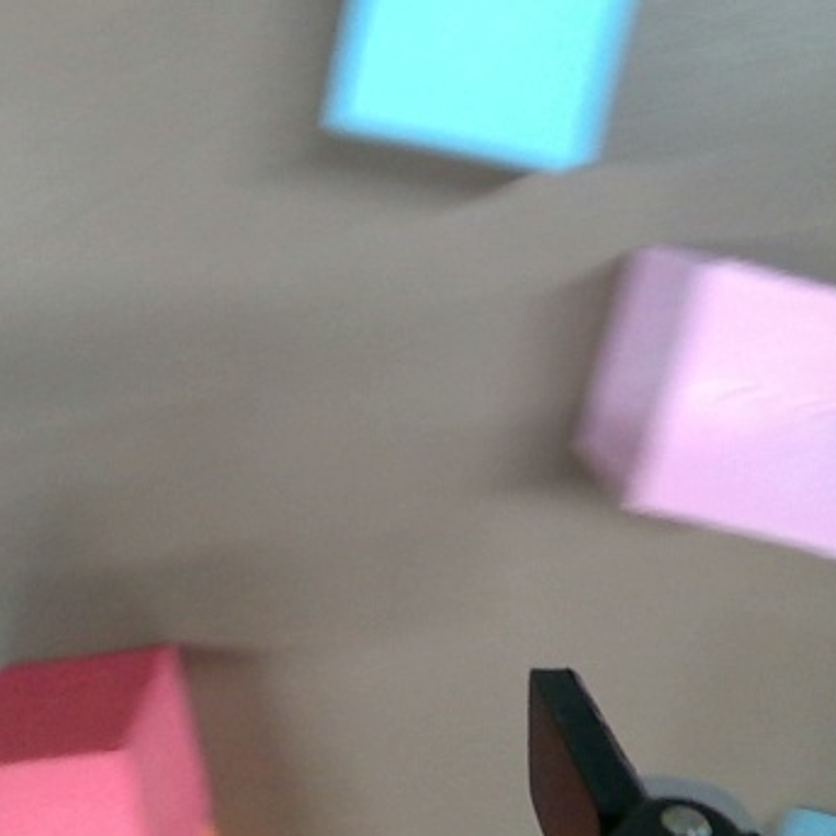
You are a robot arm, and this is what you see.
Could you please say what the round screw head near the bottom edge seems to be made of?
It looks like metal.
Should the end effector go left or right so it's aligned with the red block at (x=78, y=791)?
left
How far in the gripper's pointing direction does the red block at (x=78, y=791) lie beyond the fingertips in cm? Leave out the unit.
8.1
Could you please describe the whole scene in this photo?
Three blocks sit apart on a plain grey-brown surface: a bright light-blue one at the top, a pale pink-lilac one on the right, and a reddish-pink one at the lower left. A dark gripper finger reaches in from the bottom edge, and a bit of something light blue shows in the bottom right corner. The image is slightly blurry.
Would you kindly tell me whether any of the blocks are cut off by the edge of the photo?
Yes, some of the blocks are cut off by the edge.
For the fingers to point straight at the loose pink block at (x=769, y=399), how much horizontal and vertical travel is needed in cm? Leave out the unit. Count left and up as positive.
[-12.1, 4.0]
